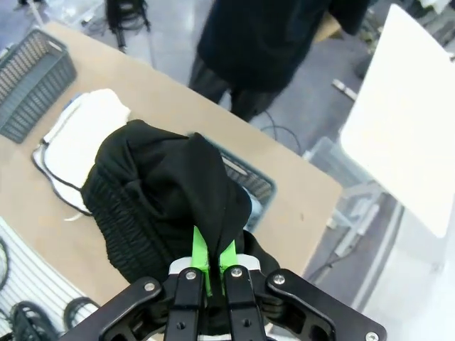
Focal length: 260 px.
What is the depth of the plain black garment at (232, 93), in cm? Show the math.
Real span ≈ 31.7 cm
Edges: (191, 74), (267, 109)
Apparent span = sqrt((267 - 191)^2 + (109 - 74)^2) = 84 px
Depth = focal length * real span / apparent span = 260 * 31.7 / 84 = 98.1 cm
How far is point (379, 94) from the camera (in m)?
0.81
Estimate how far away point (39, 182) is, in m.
0.56
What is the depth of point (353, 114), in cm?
75.6
